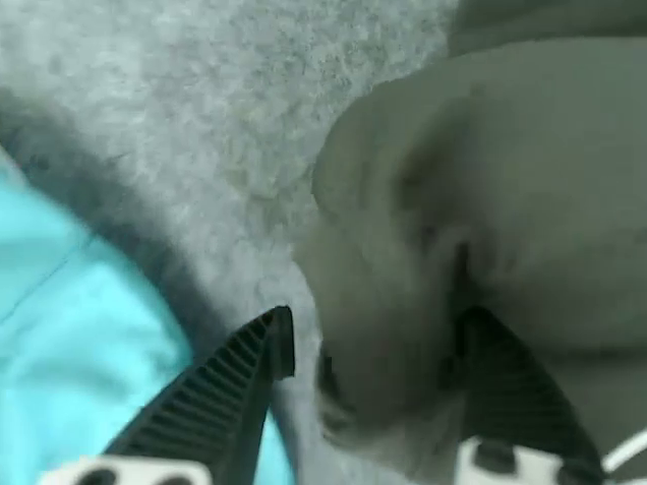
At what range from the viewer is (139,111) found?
0.149 meters

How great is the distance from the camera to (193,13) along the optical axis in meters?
0.142

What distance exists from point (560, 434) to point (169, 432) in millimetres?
70

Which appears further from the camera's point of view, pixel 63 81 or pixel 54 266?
pixel 63 81

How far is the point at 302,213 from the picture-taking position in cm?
14.9

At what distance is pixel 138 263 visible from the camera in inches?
6.20

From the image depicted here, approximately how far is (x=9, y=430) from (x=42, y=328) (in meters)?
0.037

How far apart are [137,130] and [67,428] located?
0.093 meters

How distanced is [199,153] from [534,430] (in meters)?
0.120

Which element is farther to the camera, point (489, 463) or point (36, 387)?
point (36, 387)

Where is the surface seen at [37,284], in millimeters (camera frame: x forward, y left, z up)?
(122, 76, -11)

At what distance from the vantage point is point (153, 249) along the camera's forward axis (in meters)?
0.156

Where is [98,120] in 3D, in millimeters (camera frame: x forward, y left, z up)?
(151, 74, 40)

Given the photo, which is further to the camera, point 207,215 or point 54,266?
point 207,215

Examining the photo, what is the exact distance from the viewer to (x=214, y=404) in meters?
0.091

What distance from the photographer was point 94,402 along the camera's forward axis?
0.434 ft

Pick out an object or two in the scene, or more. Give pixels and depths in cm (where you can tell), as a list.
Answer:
- bunched dark olive fabric shirt (507,182)
- turquoise cloth shirt (69,336): 13.2 cm

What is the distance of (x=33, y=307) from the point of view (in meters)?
0.121
